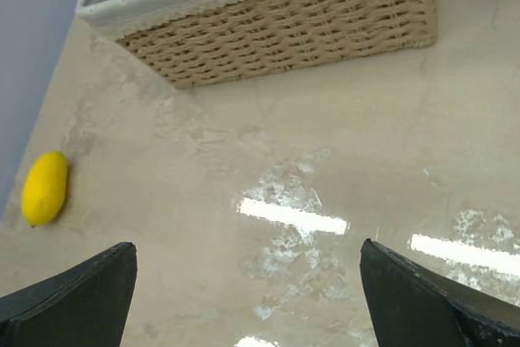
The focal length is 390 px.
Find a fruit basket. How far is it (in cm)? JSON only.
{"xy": [233, 19], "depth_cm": 40.3}
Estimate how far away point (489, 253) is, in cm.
34.8
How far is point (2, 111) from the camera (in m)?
0.695
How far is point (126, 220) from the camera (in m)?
0.558
